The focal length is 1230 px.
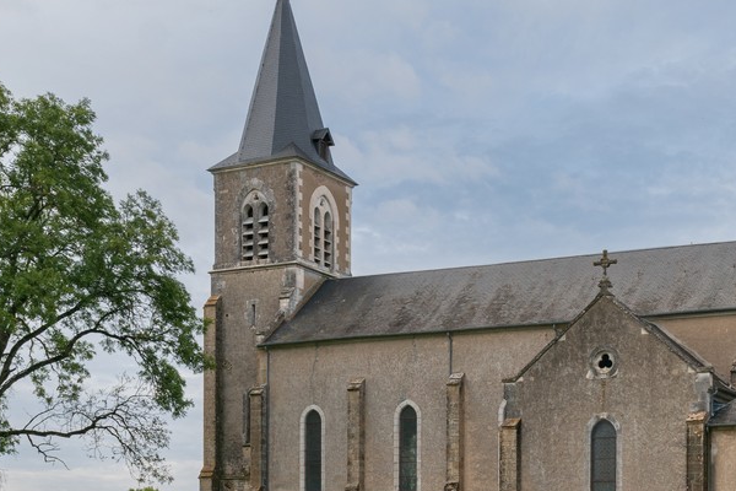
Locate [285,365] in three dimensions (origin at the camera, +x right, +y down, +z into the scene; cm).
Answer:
(-286, 416, 4280)

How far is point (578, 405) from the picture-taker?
33.1 m

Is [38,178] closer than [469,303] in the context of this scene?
Yes

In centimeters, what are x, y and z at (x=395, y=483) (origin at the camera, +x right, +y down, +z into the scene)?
(90, 767, 3960)

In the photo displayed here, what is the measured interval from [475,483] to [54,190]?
15.2m

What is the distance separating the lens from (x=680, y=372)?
31.6 meters

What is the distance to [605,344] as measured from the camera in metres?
32.9

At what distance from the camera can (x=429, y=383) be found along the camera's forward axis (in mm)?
39633

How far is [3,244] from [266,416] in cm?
1289

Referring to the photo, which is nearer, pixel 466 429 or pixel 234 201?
pixel 466 429

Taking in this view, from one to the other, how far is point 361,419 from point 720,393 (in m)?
12.8

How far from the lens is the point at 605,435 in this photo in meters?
32.8

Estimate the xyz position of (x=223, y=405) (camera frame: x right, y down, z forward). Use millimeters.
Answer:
(-5147, 5737, 44191)

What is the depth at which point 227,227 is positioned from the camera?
4737 centimetres

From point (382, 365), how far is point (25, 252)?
1289 cm

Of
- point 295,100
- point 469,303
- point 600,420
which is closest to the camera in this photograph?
point 600,420

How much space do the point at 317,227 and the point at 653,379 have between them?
18.5 m

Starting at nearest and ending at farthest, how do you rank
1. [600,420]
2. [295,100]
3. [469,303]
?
1. [600,420]
2. [469,303]
3. [295,100]

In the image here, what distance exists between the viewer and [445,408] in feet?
128

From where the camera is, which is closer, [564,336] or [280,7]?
[564,336]

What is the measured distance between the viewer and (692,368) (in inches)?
1233

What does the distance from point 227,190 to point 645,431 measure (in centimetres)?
2148

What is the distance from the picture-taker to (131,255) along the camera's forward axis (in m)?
34.0
